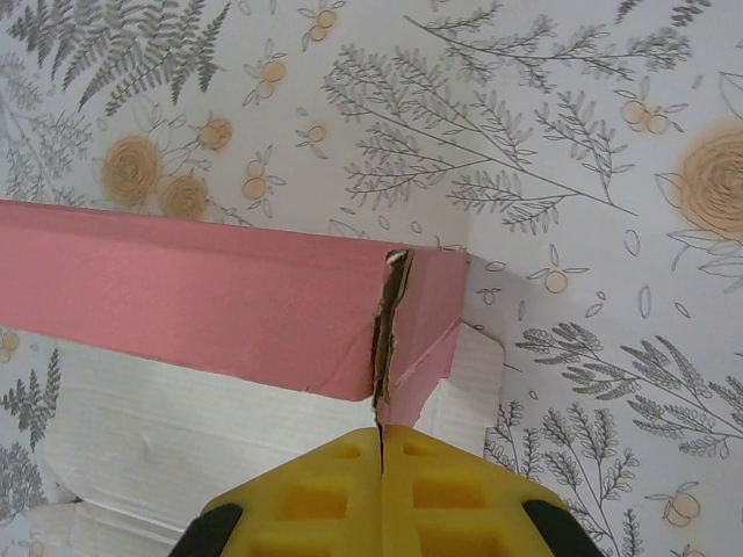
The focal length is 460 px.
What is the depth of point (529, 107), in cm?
19.8
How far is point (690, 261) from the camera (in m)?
0.179
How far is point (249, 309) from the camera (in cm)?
9.2
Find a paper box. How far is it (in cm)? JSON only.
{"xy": [290, 310], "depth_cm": 9.0}
